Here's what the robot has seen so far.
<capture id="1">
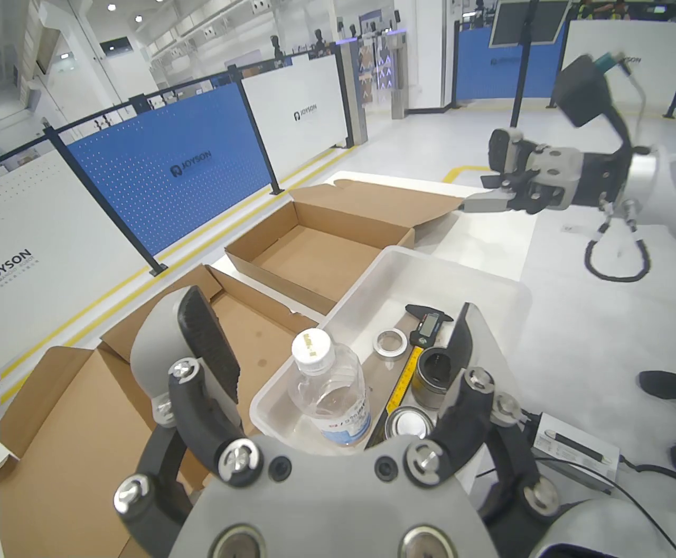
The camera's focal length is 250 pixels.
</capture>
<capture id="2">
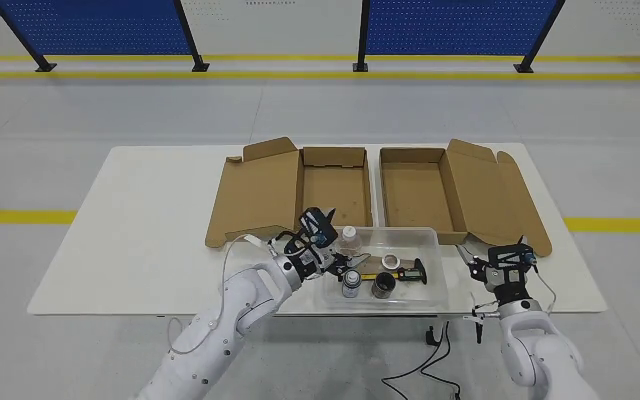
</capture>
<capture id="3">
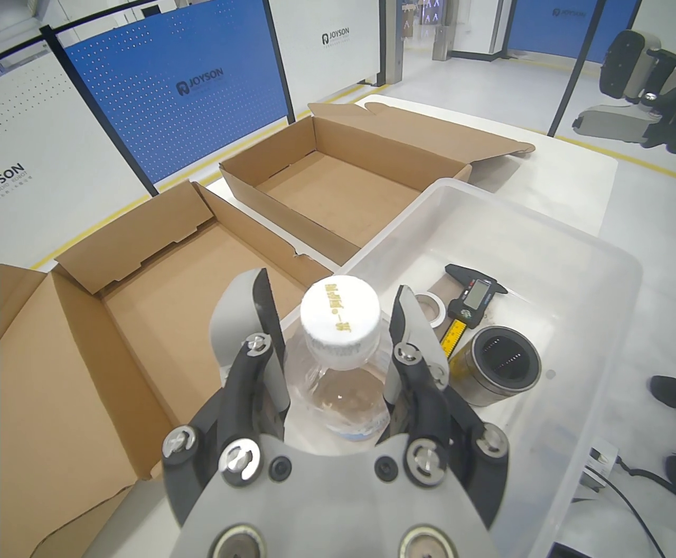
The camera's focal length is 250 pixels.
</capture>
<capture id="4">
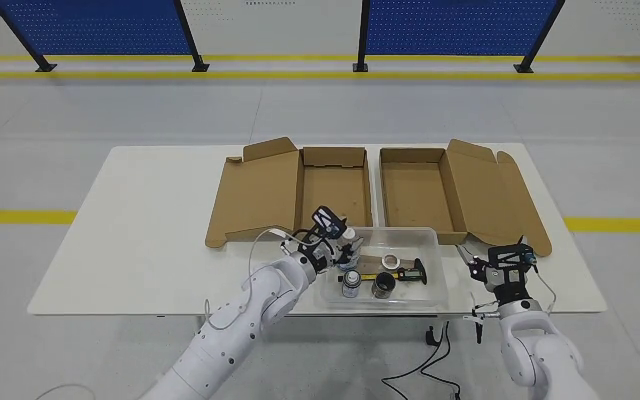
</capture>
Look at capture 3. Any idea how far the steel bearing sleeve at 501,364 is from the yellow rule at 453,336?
They're about 0.05 metres apart.
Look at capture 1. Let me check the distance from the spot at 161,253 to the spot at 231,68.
Roughly 1.73 metres in a straight line.
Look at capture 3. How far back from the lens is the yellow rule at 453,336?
I'd say 0.26 metres.
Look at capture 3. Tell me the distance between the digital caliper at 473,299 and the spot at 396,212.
That's roughly 0.18 metres.
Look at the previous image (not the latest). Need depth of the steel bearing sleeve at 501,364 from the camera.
It's about 0.22 metres away.
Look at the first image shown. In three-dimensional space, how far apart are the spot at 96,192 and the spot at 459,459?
I get 2.48 metres.
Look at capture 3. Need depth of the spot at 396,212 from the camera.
Around 0.39 metres.
